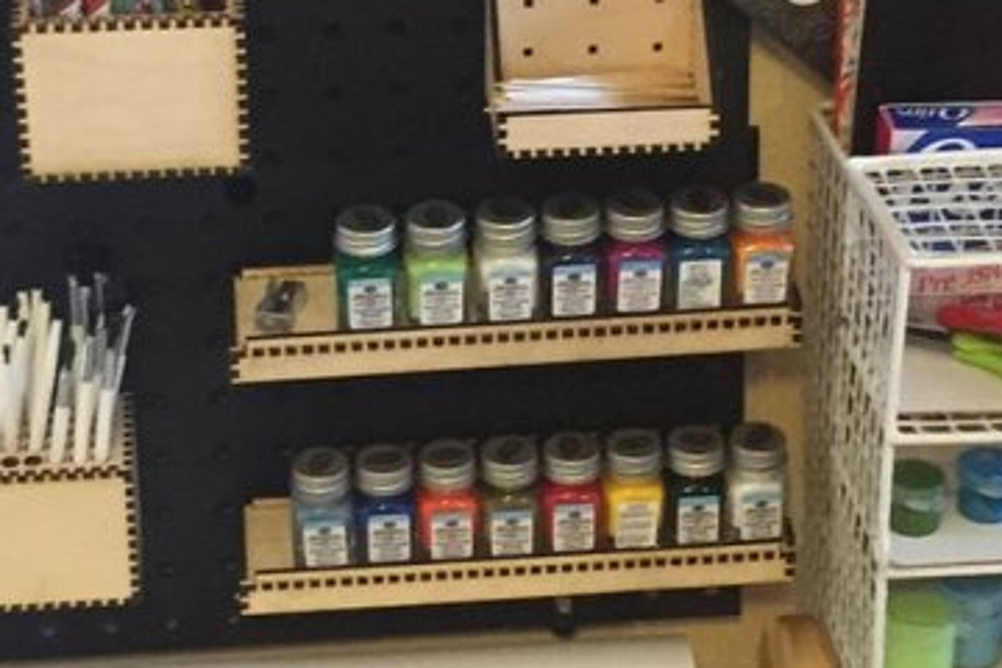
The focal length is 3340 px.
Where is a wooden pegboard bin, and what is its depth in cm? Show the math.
Pixel: (474, 338)
Endpoints: (235, 338), (797, 338)
Size in pixels = 797 - 235 = 562 px
Physical size: about 21.1 cm
Depth = focal length * physical size / size in pixels = 3340 * 21.1 / 562 = 125.4 cm
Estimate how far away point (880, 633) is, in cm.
123.2
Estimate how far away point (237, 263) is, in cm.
130.0
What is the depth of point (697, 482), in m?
1.29
